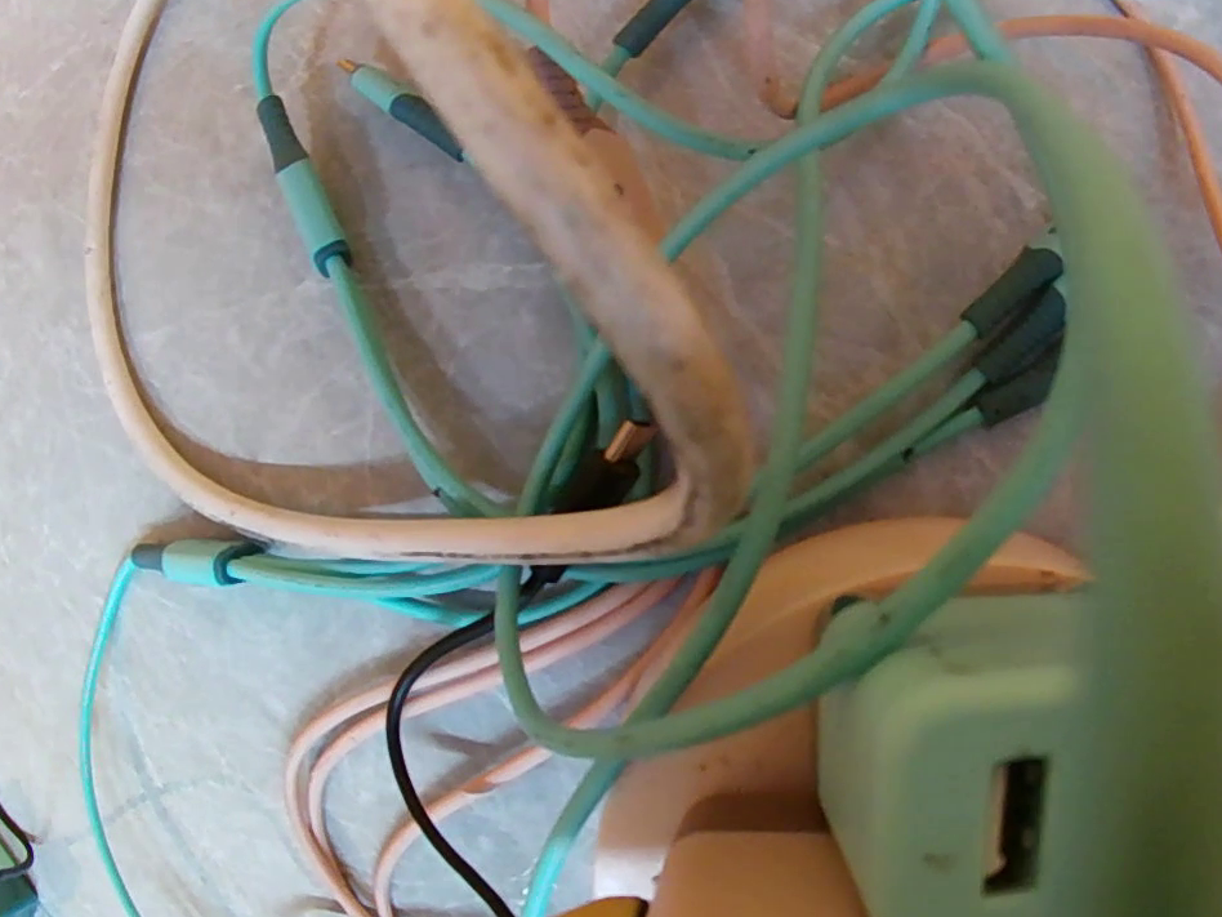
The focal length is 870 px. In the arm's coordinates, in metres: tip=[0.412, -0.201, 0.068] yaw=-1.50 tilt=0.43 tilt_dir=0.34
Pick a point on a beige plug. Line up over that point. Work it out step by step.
Beige plug: pixel (745, 911)
Where the gripper would land: (695, 893)
Error right in the picture ≈ 0.008 m
Error up in the picture ≈ 0.008 m, ignoring height (the point only appears below the landing spot because of the viewpoint)
Picture right, in the arm's axes = (cos(yaw), sin(yaw)) = (cos(-1.50), sin(-1.50)) = (0.071, -0.997)
Picture up, in the arm's axes = (-sin(yaw), cos(yaw)) = (0.997, 0.071)
Move = error right × picture right + error up × picture up = 0.008 × (0.071, -0.997) + 0.008 × (0.997, 0.071) = (0.009, -0.007) m
New position = tip + move = (0.412, -0.201) + (0.009, -0.007) = (0.421, -0.208) m
Length of the move = √(0.009² + (-0.007)²) = 0.011 m
Lined up before moving (within 0.02 m)? 0.011 < 0.02, so yes
